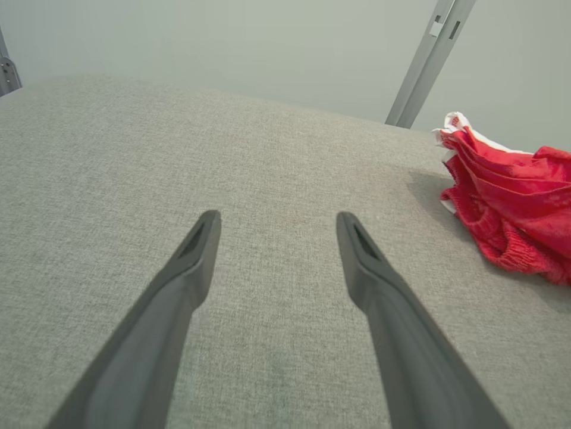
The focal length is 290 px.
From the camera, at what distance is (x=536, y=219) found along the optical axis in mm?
217

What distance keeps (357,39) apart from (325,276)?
2.019 feet

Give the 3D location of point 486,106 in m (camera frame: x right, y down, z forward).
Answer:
(0.492, -0.265, 0.716)

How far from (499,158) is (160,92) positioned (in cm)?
37.7

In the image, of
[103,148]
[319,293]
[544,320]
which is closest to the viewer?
[319,293]

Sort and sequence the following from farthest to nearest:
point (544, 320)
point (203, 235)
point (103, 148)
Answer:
point (103, 148)
point (544, 320)
point (203, 235)

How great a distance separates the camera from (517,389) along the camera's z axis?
0.175 metres

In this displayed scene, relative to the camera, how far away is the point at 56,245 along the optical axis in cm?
17.3

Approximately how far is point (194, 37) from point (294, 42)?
0.228m

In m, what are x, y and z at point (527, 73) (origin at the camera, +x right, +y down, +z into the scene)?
(0.554, -0.322, 0.661)

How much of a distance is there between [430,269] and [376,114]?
60.2 centimetres

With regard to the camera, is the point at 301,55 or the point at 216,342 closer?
the point at 216,342

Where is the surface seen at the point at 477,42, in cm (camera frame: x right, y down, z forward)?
(42.0, -37.7, 62.9)

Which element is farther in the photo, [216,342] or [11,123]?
[11,123]

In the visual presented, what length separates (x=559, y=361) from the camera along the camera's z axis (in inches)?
7.55

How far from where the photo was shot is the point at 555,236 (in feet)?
0.688

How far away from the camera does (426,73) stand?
26.58 inches

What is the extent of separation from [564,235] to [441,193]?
0.107 meters

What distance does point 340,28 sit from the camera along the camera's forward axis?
2.007 ft

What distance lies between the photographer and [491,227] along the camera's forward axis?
23.7 cm

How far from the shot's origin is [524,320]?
0.680 ft

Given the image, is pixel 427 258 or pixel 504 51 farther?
pixel 504 51

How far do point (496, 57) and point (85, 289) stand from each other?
85.8cm
